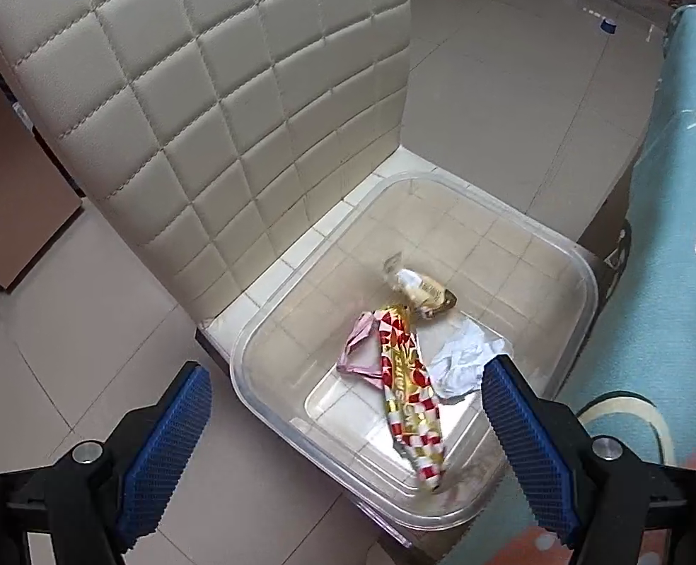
How far back from the lens is the cream quilted chair near 220,52 (cm)? Format: JSON
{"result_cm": 30}
What's the depth of the spot at 185,527 in this frame (cm)? Format: JSON
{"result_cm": 77}
Need the farther of the gold snack packet near 421,292 and the spot at 440,523 from the camera. Format: JSON
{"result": "gold snack packet near 421,292"}
